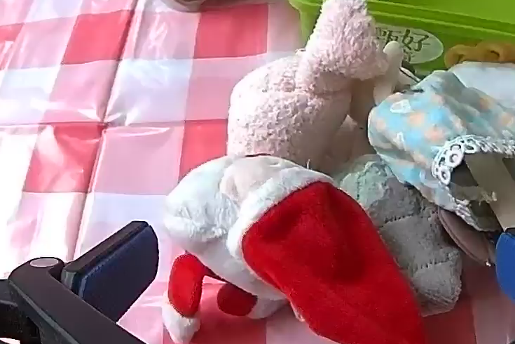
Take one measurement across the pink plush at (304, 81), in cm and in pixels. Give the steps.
Real size ≈ 4.8 cm
Endpoints: (282, 58), (343, 123)
Size in the image = √((343 − 282)² + (123 − 58)²) = 89 px
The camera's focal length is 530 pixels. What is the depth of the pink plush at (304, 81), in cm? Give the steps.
Distance = focal length × real size / size in the image = 530 × 4.8 / 89 = 28.6 cm
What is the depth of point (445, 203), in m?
0.225
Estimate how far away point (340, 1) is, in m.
0.259
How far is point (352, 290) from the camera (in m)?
0.195
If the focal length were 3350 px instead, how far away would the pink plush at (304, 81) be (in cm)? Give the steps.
Distance = focal length × real size / size in the image = 3350 × 4.8 / 89 = 180.7 cm
